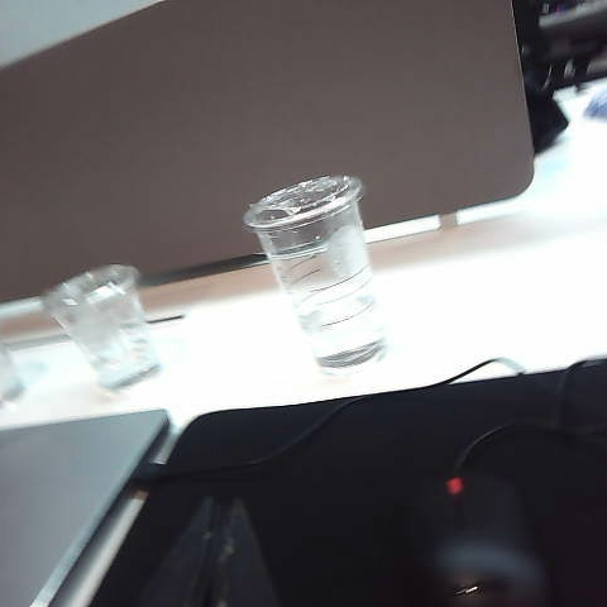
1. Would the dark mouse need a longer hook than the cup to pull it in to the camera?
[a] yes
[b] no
b
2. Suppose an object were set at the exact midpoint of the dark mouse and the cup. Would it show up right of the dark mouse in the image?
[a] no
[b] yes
a
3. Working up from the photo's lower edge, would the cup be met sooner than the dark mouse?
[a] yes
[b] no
b
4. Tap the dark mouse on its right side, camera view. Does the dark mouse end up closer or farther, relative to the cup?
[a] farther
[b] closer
b
